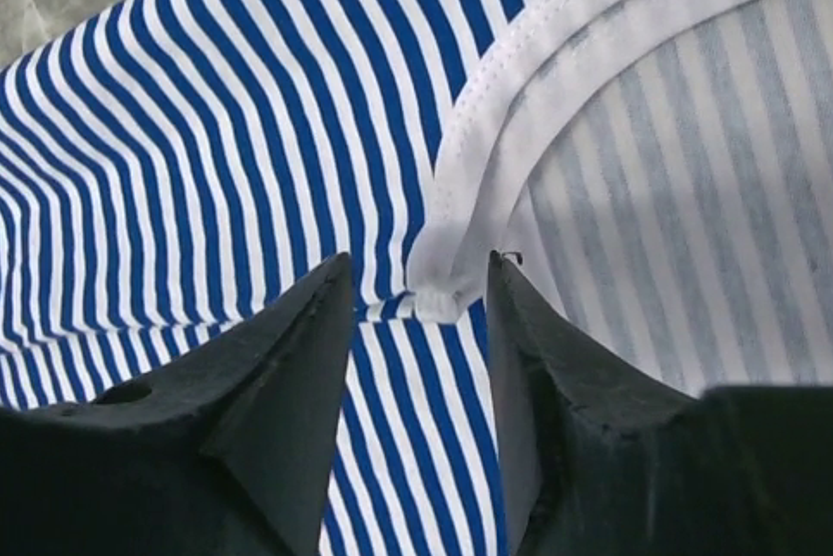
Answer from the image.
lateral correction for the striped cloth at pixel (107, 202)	left
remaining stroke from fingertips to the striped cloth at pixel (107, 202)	0.052 meters
